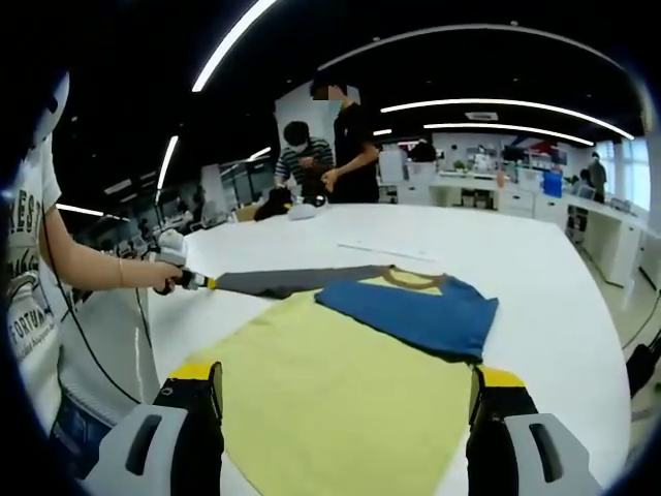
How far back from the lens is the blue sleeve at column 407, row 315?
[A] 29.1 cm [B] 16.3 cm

A

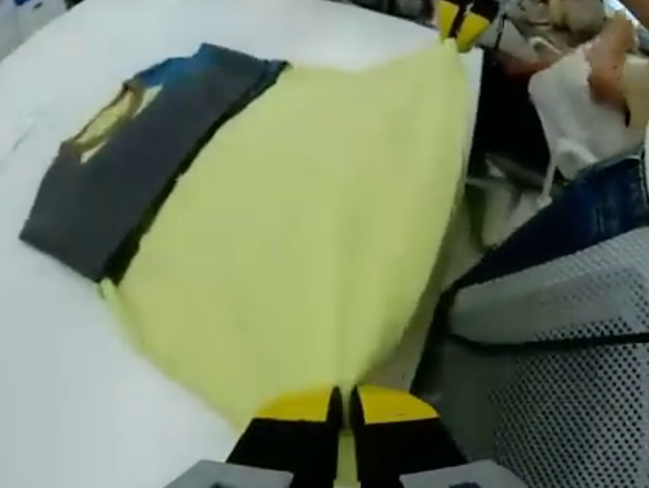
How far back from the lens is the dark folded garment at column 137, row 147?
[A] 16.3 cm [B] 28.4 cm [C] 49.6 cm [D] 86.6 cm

B

